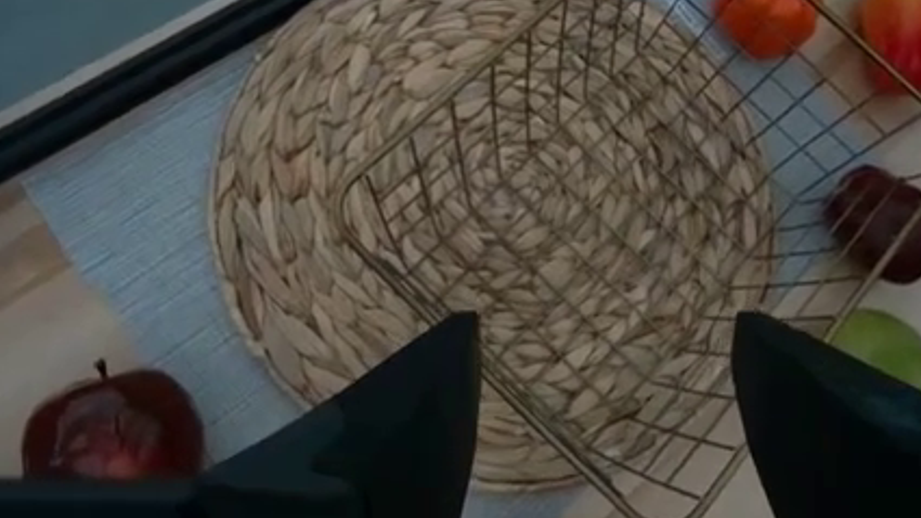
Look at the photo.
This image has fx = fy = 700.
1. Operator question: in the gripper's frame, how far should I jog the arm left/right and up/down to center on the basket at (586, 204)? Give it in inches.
Right by 0.5 inches, then down by 3.6 inches.
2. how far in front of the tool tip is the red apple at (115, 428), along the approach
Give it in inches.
Roughly 7.1 inches.
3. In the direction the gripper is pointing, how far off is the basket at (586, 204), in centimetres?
Roughly 35.1 centimetres.
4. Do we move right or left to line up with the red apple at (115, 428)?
Left.
